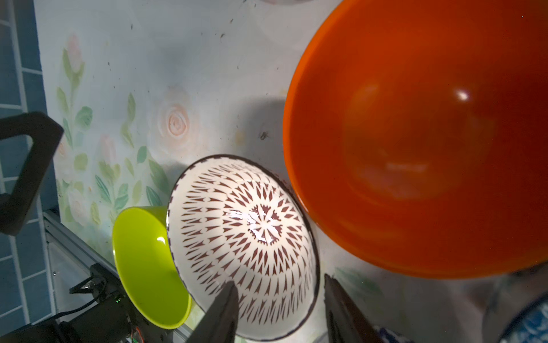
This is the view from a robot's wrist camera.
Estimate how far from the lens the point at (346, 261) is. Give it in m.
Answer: It's 0.152m away.
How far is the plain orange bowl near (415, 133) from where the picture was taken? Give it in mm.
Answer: The depth is 109mm.
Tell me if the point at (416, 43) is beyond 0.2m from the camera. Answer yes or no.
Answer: no
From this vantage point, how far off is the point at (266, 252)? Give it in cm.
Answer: It's about 16.5cm away.
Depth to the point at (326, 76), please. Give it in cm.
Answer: Roughly 9.5cm.
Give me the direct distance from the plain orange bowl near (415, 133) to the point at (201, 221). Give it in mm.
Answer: Roughly 162mm.
